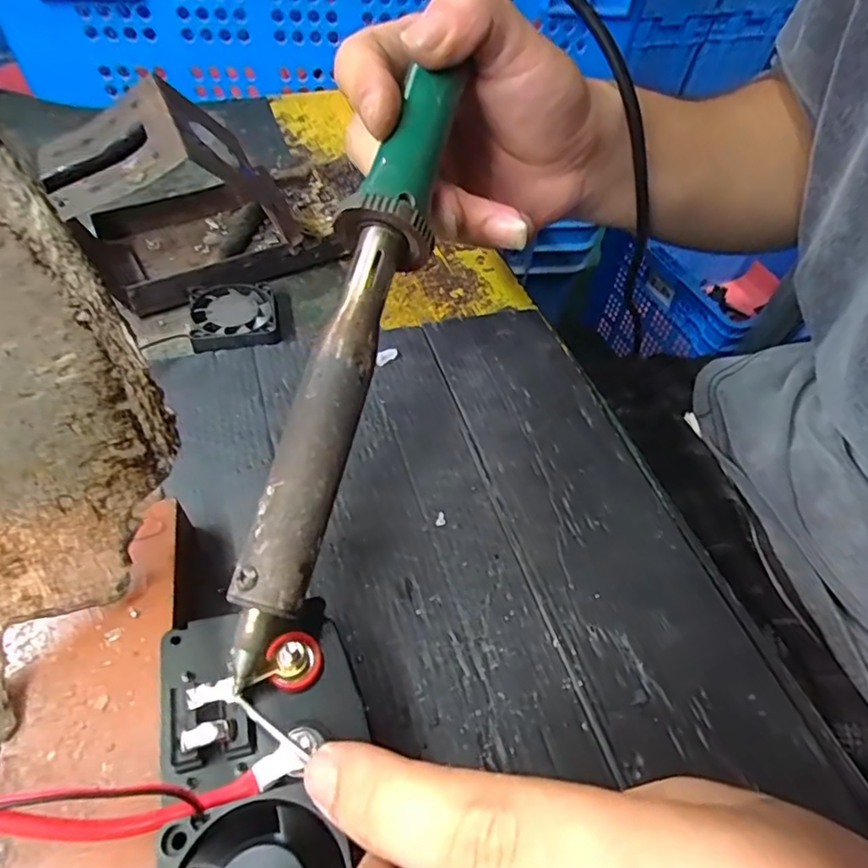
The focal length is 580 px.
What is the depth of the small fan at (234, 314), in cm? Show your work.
Edges: (190, 317), (279, 317)
Actual size ≈ 4.4 cm
Apparent size = 279 − 190 = 89 px
Depth = focal length × actual size / apparent size = 580 × 4.4 / 89 = 28.7 cm
